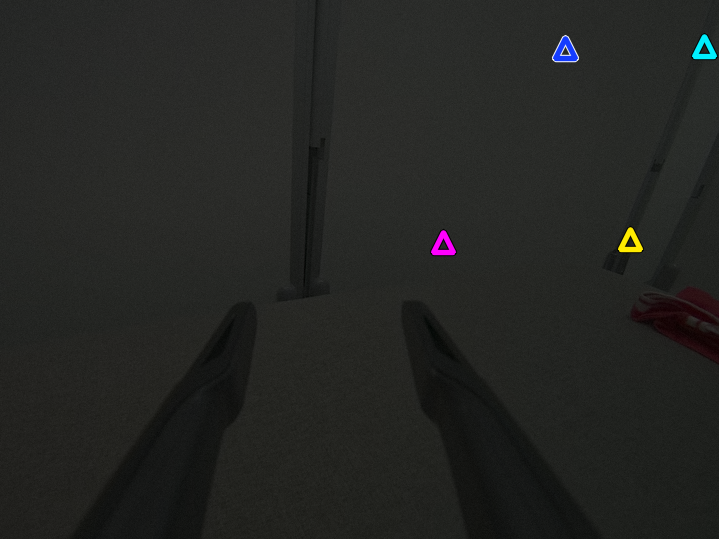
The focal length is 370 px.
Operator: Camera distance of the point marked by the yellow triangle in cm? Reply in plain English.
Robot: Maybe 114.4 centimetres.
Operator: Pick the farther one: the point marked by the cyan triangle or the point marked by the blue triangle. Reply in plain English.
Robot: The point marked by the cyan triangle lies farther out.
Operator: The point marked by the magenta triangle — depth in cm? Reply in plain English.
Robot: 84.2 centimetres, roughly.
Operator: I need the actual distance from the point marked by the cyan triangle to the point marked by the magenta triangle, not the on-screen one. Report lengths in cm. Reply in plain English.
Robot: Roughly 86.3 centimetres in a straight line.
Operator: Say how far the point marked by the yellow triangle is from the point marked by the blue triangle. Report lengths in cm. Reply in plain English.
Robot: They're about 65.7 centimetres apart.
